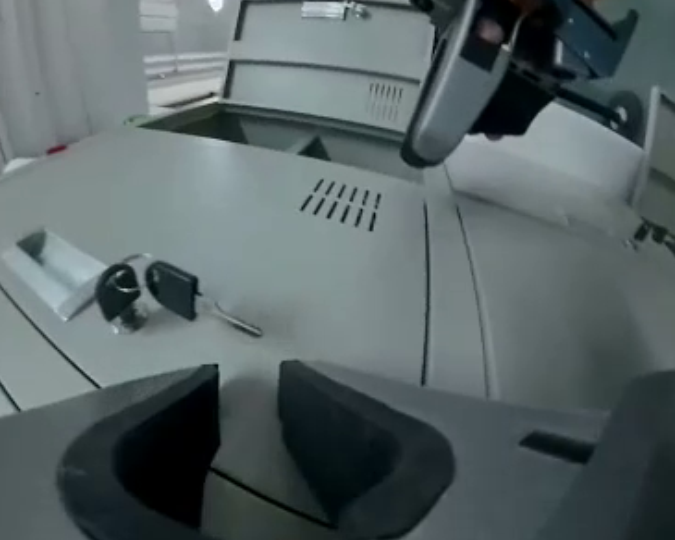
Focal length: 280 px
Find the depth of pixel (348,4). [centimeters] 41.4 cm
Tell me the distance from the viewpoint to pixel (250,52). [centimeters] 46.4 cm
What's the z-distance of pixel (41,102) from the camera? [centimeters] 63.8 cm
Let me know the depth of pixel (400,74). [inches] 18.1 in
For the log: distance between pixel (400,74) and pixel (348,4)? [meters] 0.177 m
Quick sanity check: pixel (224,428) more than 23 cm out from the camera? no
